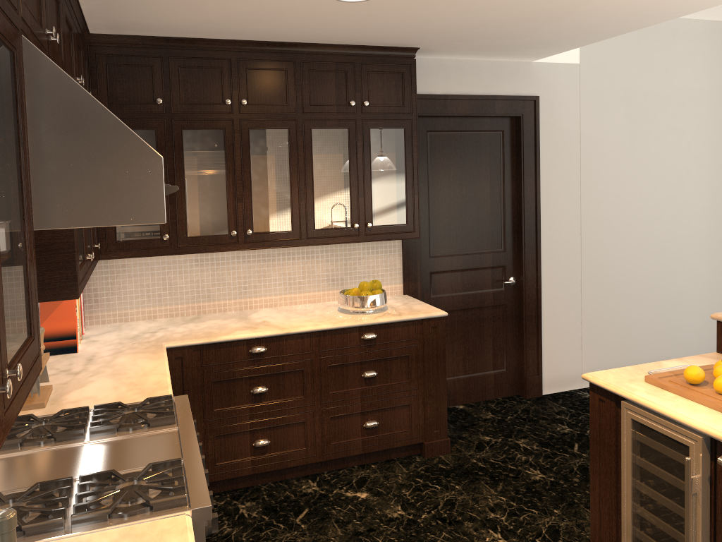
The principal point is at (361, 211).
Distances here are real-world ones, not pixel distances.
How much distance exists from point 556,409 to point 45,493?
3778 millimetres

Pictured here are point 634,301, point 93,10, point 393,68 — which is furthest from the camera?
point 634,301

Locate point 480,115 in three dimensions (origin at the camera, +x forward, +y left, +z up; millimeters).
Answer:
(4600, -883, 714)

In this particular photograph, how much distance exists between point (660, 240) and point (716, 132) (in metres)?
1.09

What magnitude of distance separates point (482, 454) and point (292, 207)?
6.41 ft

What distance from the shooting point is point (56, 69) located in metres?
1.47

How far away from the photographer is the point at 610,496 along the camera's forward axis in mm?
2557

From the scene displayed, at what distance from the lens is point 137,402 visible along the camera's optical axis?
2433 millimetres

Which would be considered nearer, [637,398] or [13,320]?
[13,320]

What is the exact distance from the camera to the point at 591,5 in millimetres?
3123

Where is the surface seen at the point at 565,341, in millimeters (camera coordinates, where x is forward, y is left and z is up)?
(4958, -1631, -1027)

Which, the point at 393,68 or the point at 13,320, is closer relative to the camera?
the point at 13,320

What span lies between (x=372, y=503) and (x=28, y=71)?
2831 mm

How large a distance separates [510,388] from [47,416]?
355 centimetres

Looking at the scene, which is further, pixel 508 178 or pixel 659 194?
pixel 659 194

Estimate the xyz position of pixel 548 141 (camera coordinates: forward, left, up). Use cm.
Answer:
(481, -145, 55)

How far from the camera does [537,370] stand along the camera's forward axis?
4.87m

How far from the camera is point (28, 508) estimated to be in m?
1.62

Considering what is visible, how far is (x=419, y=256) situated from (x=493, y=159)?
971 mm

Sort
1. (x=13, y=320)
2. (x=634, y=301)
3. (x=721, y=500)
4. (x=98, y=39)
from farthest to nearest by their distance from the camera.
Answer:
1. (x=634, y=301)
2. (x=98, y=39)
3. (x=721, y=500)
4. (x=13, y=320)

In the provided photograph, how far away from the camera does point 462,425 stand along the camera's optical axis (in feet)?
14.3

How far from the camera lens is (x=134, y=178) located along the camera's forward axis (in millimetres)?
1536

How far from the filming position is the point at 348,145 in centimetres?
396
